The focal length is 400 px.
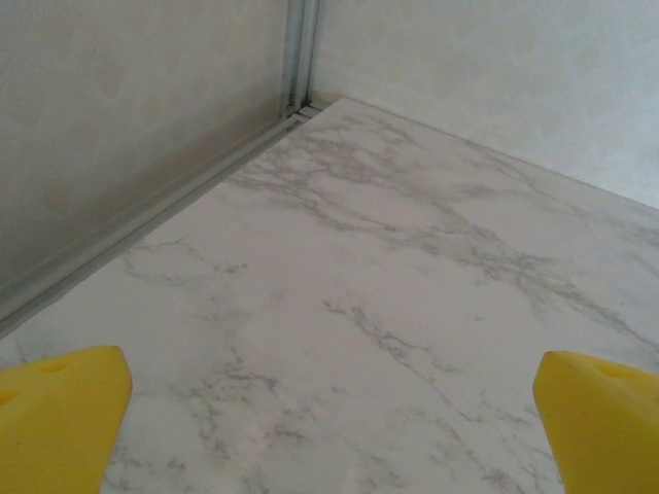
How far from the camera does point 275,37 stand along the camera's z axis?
48.2 cm

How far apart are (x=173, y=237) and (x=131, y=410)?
0.133m

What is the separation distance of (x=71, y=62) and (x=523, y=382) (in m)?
0.365

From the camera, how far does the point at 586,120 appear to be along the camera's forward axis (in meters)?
0.432

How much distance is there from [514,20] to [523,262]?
258 millimetres

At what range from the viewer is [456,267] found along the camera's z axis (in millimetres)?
326

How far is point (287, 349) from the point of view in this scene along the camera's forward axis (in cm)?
24.7

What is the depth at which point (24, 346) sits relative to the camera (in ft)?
0.727

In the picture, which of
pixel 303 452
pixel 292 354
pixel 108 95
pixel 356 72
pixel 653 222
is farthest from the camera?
pixel 356 72

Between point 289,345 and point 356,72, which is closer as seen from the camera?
point 289,345

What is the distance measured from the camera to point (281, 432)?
21.0 centimetres

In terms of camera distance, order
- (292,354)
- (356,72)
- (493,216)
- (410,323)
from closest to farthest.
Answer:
1. (292,354)
2. (410,323)
3. (493,216)
4. (356,72)

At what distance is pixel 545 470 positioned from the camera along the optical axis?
0.216 meters

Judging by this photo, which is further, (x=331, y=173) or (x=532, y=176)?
(x=532, y=176)

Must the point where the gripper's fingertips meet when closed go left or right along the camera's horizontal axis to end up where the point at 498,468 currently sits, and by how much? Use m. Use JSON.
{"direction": "right", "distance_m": 0.090}

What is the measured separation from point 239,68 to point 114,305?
1.008 feet

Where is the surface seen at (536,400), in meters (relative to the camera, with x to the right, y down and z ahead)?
(0.049, 0.037, 0.094)

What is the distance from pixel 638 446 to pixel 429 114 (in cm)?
49.2

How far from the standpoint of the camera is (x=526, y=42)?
1.370 ft

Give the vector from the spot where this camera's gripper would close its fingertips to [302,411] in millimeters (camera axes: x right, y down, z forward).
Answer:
(-15, 61, 125)

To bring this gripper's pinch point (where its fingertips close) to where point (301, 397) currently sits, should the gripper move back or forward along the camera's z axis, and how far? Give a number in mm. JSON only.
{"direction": "forward", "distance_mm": 130}

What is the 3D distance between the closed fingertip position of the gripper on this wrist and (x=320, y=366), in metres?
0.153

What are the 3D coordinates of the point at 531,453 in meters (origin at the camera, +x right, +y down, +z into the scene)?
(0.113, 0.116, 0.222)

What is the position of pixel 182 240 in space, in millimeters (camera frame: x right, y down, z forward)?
(-109, -4, 302)

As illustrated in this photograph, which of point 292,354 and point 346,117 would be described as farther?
point 346,117

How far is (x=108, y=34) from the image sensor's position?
28.6cm

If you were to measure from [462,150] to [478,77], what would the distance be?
0.083 meters
